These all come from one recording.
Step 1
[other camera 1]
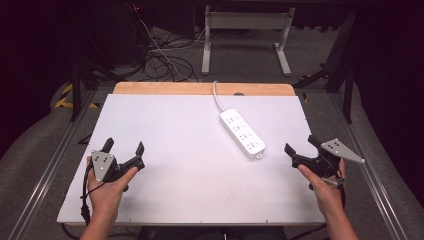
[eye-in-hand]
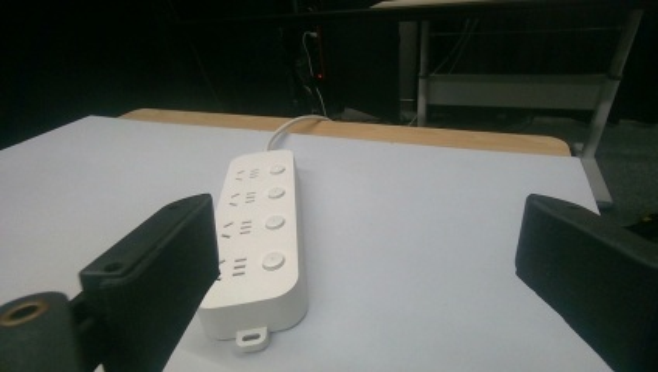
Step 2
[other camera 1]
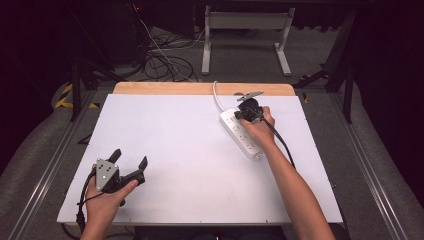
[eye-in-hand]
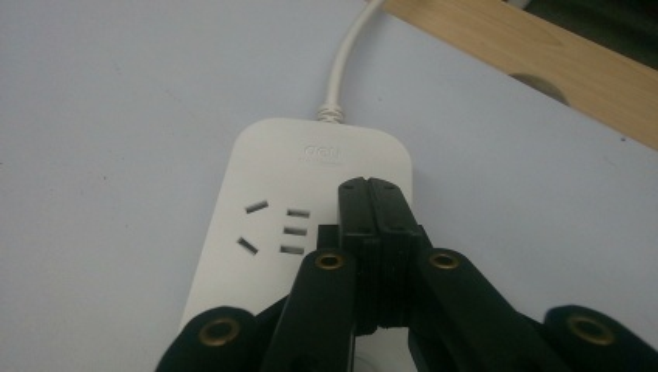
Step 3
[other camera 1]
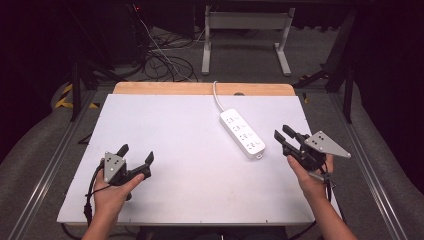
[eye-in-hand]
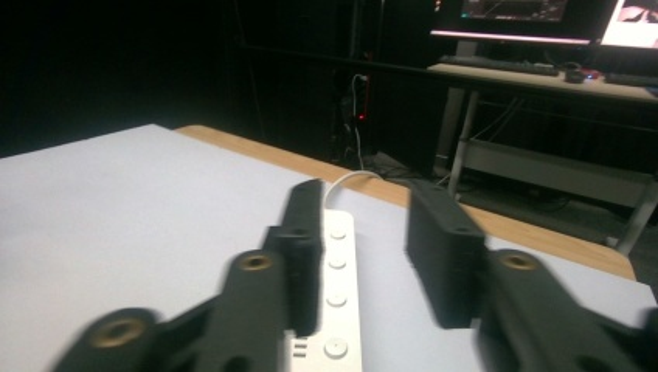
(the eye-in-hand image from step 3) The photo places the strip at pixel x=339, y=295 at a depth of 0.255 m.
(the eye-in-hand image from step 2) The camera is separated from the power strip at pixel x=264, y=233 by 0.112 m.
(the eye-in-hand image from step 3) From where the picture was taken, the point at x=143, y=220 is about 0.384 m away.
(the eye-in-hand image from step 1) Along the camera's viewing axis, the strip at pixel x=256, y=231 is 0.253 m out.
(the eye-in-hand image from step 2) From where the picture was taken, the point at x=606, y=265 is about 0.146 m away.
